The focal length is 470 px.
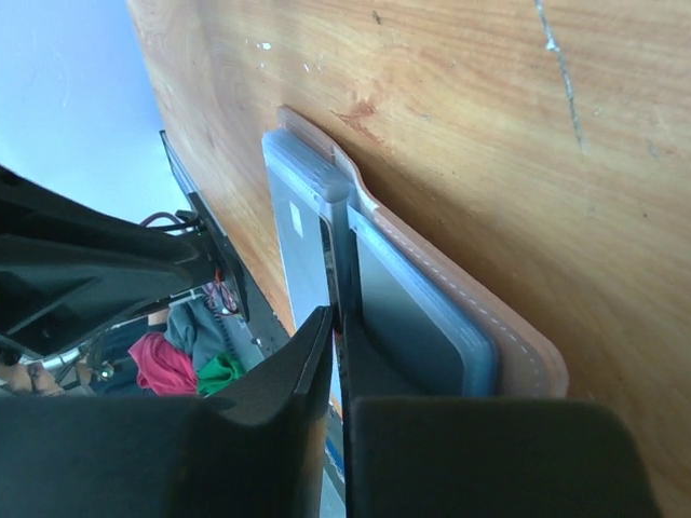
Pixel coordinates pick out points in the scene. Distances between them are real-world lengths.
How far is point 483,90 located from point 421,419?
0.073 metres

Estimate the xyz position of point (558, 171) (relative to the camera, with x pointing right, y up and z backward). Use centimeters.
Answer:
(3.6, 1.5, -7.8)

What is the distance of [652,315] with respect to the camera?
71mm

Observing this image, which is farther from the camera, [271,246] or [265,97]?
[271,246]

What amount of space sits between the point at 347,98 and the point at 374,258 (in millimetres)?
53

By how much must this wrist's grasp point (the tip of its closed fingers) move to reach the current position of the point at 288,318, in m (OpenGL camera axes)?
(-0.037, -0.024, -0.183)

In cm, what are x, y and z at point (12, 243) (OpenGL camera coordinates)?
(-13.4, 0.6, -18.7)

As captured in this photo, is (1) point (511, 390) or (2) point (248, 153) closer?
(1) point (511, 390)

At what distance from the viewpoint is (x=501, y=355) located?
0.278ft

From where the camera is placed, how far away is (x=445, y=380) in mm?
97

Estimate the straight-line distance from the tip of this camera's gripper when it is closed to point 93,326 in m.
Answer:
0.134

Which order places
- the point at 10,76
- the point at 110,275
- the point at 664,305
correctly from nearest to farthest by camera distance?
the point at 664,305
the point at 110,275
the point at 10,76

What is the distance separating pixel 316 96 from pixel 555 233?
3.98 inches

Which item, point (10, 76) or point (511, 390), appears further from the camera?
point (10, 76)

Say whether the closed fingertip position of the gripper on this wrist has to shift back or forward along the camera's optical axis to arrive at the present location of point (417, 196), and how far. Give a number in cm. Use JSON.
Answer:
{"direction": "back", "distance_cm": 2.8}

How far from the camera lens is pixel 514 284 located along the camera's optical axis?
98 mm

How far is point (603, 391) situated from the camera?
0.085 m

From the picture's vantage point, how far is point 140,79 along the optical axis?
2.209 ft

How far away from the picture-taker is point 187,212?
0.597m

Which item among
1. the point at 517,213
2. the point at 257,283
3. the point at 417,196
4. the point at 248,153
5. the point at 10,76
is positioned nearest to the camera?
the point at 517,213

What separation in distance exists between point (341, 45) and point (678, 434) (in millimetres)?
118

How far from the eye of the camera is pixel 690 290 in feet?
0.211

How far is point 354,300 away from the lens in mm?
135

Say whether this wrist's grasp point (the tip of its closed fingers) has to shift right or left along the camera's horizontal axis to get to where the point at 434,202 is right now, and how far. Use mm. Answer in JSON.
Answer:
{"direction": "right", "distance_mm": 26}

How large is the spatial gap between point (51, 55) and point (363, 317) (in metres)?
0.680

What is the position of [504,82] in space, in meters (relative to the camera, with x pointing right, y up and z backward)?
(0.029, 0.032, -0.082)

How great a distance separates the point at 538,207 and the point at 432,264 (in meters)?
0.025
